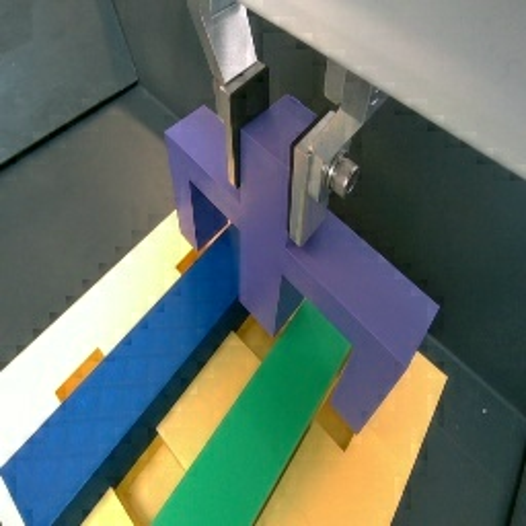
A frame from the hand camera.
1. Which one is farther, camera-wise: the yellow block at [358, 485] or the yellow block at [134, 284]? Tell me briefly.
The yellow block at [134, 284] sits farther back.
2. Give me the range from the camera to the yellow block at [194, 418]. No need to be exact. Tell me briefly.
Depth: 20 centimeters.
